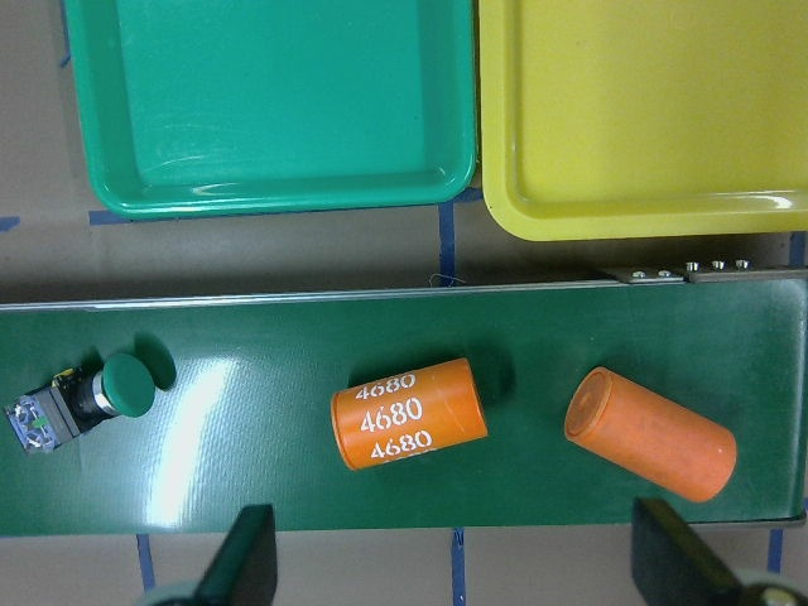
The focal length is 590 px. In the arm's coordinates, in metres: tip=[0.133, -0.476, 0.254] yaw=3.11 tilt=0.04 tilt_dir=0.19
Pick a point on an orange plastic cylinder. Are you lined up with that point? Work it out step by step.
Orange plastic cylinder: at (619, 419)
Where the gripper would land: (440, 369)
Error right in the picture ~ 0.094 m
Error up in the picture ~ -0.025 m
Picture right, in the arm's axes = (cos(yaw), sin(yaw)) = (cos(3.11), sin(3.11)) = (-1.000, 0.032)
Picture up, in the arm's axes = (-sin(yaw), cos(yaw)) = (-0.032, -1.000)
Move = error right * picture right + error up * picture up = 0.094 * (-1.000, 0.032) + (-0.025) * (-0.032, -1.000) = (-0.093, 0.028) m
Goal = tip + move = (0.133, -0.476) + (-0.093, 0.028) = (0.040, -0.448) m
Distance to move = sqrt((-0.093)**2 + 0.028**2) = 0.097 m
Lined up (within 0.02 m)? 0.097 >= 0.02, so no
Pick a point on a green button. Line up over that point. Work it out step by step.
Green button: at (128, 384)
Where the gripper would land: (440, 369)
Error right in the picture ~ -0.184 m
Error up in the picture ~ -0.008 m
Picture right, in the arm's axes = (cos(yaw), sin(yaw)) = (cos(3.11), sin(3.11)) = (-1.000, 0.032)
Picture up, in the arm's axes = (-sin(yaw), cos(yaw)) = (-0.032, -1.000)
Move = error right * picture right + error up * picture up = -0.184 * (-1.000, 0.032) + (-0.008) * (-0.032, -1.000) = (0.184, 0.002) m
Goal = tip + move = (0.133, -0.476) + (0.184, 0.002) = (0.317, -0.474) m
Distance to move = sqrt(0.184**2 + 0.002**2) = 0.184 m
Lined up before the move (within 0.02 m)? 0.184 >= 0.02, so no
